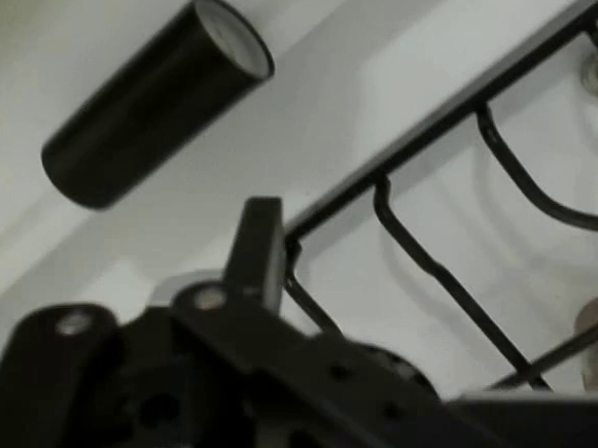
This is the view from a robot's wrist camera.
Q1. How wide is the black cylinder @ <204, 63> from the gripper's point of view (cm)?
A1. 3.7 cm wide.

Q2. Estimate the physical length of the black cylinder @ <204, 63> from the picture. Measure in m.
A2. 0.098 m.

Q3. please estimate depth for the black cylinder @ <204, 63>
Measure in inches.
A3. 10.6 in from the camera.

